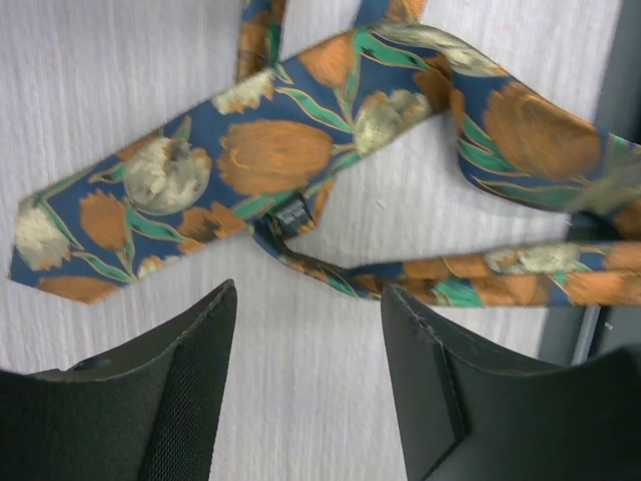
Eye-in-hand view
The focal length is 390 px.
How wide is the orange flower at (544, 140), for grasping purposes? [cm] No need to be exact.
It's about 3 cm across.

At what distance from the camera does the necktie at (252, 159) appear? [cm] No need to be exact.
Approximately 21 cm.

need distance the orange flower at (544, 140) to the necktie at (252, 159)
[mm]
Around 144 mm, point to point.

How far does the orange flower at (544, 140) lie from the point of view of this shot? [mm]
Looks like 180 mm.

